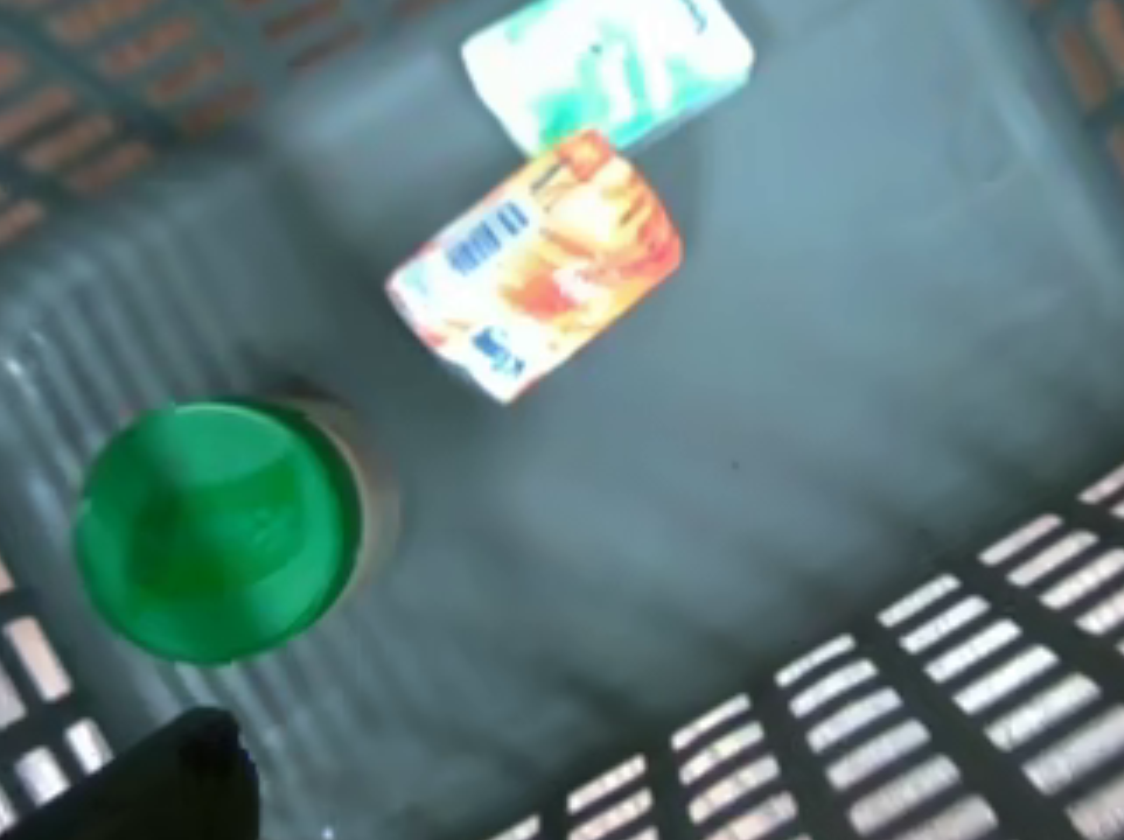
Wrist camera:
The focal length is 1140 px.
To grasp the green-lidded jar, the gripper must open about seven centimetres.
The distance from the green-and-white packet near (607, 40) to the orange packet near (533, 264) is seven centimetres.
